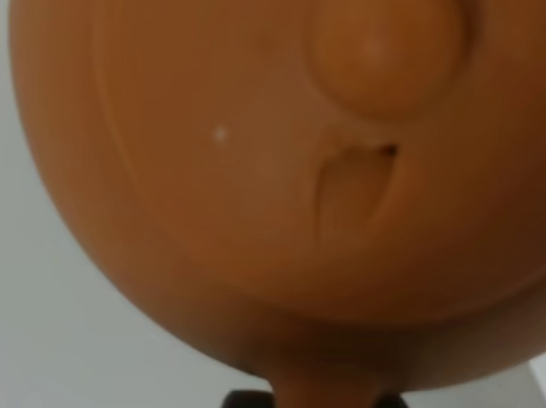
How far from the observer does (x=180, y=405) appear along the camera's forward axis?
321 millimetres

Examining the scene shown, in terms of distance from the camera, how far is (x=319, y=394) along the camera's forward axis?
0.324 feet

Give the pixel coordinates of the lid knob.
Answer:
[387, 39]

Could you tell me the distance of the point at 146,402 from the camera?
0.319 m

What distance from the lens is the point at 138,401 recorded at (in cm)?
31.8
